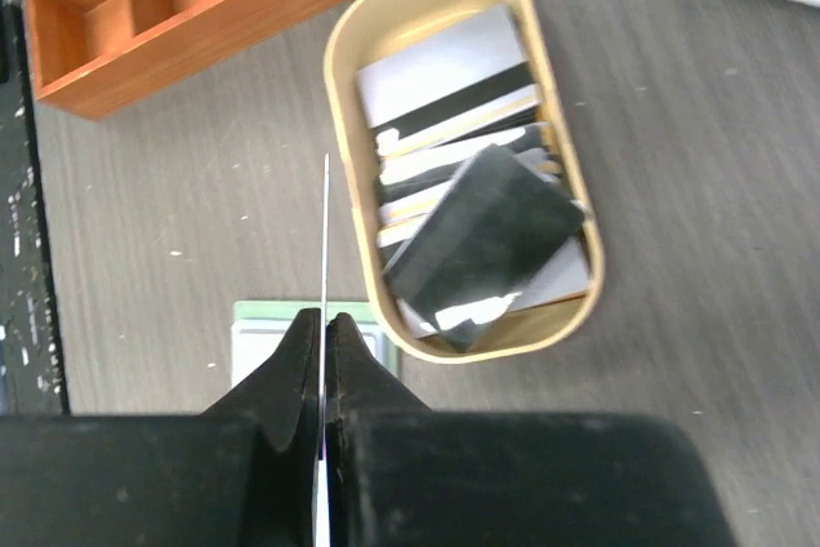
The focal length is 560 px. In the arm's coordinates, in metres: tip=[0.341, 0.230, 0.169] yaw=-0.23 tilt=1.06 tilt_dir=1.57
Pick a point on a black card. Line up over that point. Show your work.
Black card: at (498, 227)
Going straight down, the gripper lands at: (428, 329)
Offset right in the image ≈ 0.036 m
Offset up in the image ≈ 0.044 m
Image right, in the arm's axes = (cos(yaw), sin(yaw)) = (cos(-0.23), sin(-0.23)) = (0.974, -0.228)
Image up, in the arm's axes = (-sin(yaw), cos(yaw)) = (0.228, 0.974)
Move = offset right × image right + offset up × image up = 0.036 × (0.974, -0.228) + 0.044 × (0.228, 0.974) = (0.045, 0.035) m
Goal = tip + move = (0.341, 0.230) + (0.045, 0.035) = (0.386, 0.265) m
Distance to move = √(0.045² + 0.035²) = 0.057 m
Lined up to begin with (within 0.02 m)? 0.057 ≥ 0.02, so no
